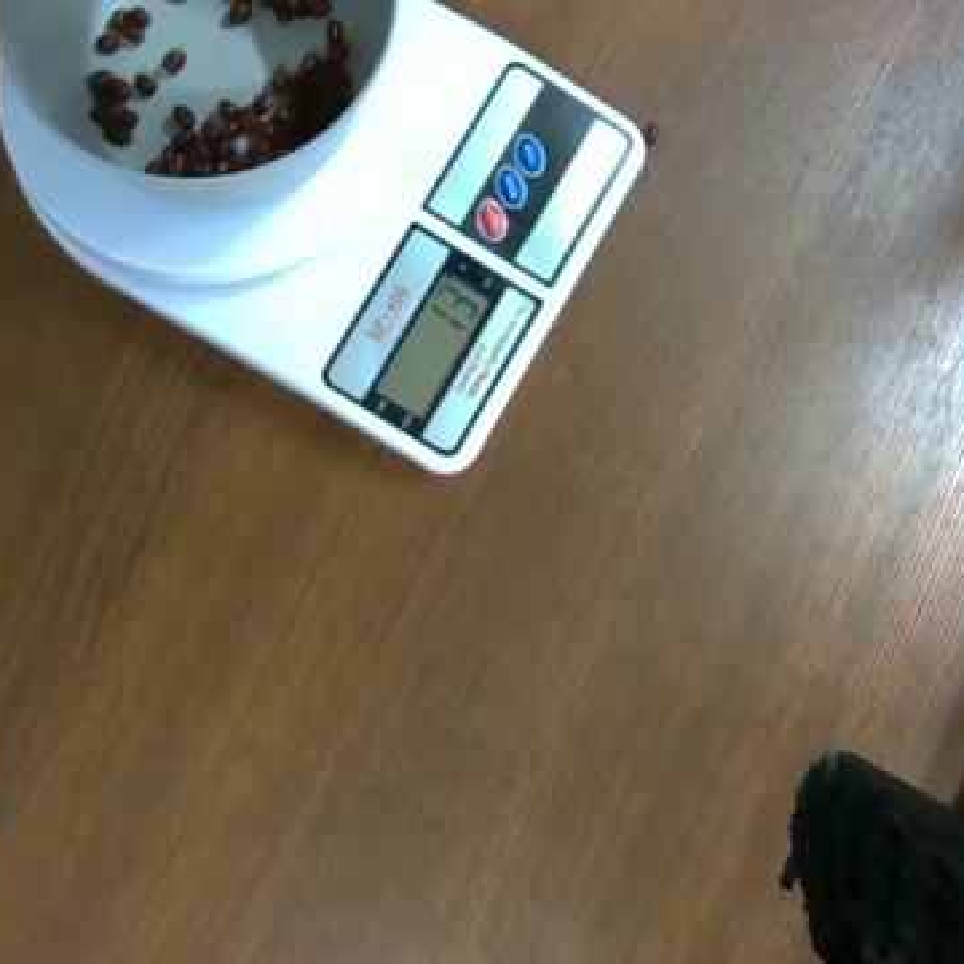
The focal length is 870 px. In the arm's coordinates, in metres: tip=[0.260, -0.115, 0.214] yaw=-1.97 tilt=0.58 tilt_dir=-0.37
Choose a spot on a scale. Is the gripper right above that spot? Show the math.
Scale: at (381, 279)
Where the gripper would land: (409, 654)
Offset right in the image ≈ -0.012 m
Offset up in the image ≈ 0.134 m
Image right, in the arm's axes = (cos(yaw), sin(yaw)) = (cos(-1.97), sin(-1.97)) = (-0.389, -0.921)
Image up, in the arm's axes = (-sin(yaw), cos(yaw)) = (0.921, -0.389)
Move = offset right × image right + offset up × image up = -0.012 × (-0.389, -0.921) + 0.134 × (0.921, -0.389) = (0.128, -0.041) m
Goal = tip + move = (0.260, -0.115) + (0.128, -0.041) = (0.388, -0.156) m
Length of the move = √(0.128² + (-0.041)²) = 0.134 m
Lined up (within 0.02 m)? 0.134 ≥ 0.02, so no
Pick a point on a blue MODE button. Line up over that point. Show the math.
Blue MODE button: at (528, 151)
Where the gripper would land: (409, 654)
Offset right in the image ≈ 0.042 m
Offset up in the image ≈ 0.186 m
Image right, in the arm's axes = (cos(yaw), sin(yaw)) = (cos(-1.97), sin(-1.97)) = (-0.389, -0.921)
Image up, in the arm's axes = (-sin(yaw), cos(yaw)) = (0.921, -0.389)
Move = offset right × image right + offset up × image up = 0.042 × (-0.389, -0.921) + 0.186 × (0.921, -0.389) = (0.155, -0.111) m
Goal = tip + move = (0.260, -0.115) + (0.155, -0.111) = (0.415, -0.226) m
Length of the move = √(0.155² + (-0.111)²) = 0.191 m
Already lined up (within 0.02 m)? 0.191 ≥ 0.02, so no
